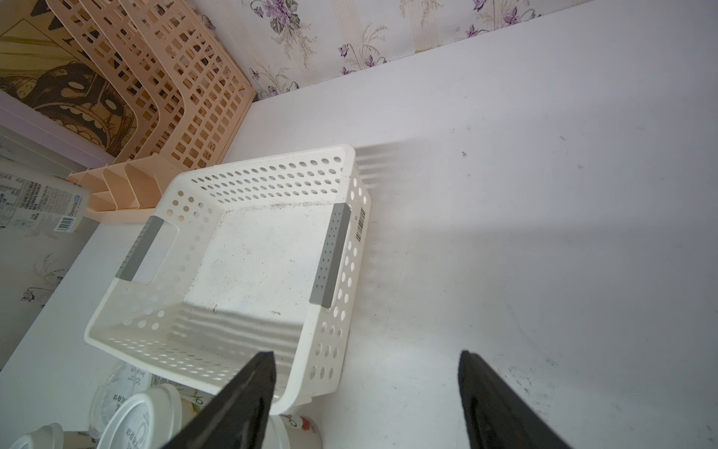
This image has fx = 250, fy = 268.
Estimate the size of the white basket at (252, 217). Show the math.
Real size ≈ 22.4 cm
Edge pixels: (201, 390), (279, 155)
Apparent size = √((279 − 201)² + (390 − 155)²) = 248 px
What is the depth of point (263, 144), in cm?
47.7
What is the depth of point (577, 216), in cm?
21.8
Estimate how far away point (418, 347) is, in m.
0.219
